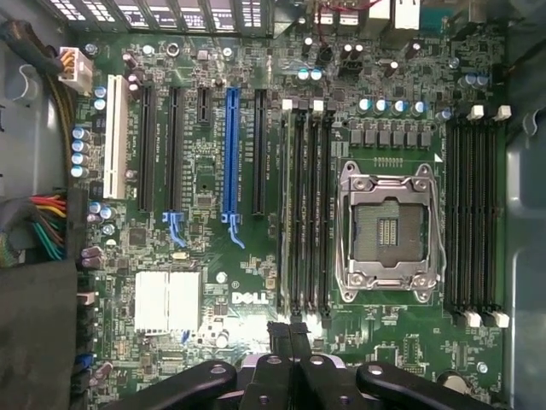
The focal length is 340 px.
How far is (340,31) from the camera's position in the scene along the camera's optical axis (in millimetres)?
248

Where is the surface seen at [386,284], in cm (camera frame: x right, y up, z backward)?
(8.3, -5.5, -24.6)

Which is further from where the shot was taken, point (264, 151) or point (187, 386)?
point (264, 151)

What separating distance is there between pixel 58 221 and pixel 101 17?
0.14 meters

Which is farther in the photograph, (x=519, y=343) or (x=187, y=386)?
(x=519, y=343)

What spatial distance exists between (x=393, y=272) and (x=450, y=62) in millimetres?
165

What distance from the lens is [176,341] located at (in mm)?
245

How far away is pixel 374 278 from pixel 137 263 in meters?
0.17

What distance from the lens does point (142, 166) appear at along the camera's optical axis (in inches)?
9.40

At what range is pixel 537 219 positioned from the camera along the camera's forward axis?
228 mm

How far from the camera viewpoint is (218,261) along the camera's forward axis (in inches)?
9.73

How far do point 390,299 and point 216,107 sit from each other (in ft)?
0.64

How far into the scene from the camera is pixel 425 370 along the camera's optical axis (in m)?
0.25

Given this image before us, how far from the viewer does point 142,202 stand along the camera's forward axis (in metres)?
0.24

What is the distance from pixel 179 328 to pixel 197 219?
7.8 cm

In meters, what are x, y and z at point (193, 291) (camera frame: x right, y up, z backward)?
(-0.056, -0.059, -0.239)

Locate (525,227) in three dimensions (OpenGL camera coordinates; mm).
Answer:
(182, -13, -239)

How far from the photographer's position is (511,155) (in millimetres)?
254

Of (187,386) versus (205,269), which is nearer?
(187,386)

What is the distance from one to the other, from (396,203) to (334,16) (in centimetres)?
14.2

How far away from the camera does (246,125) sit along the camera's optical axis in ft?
0.82
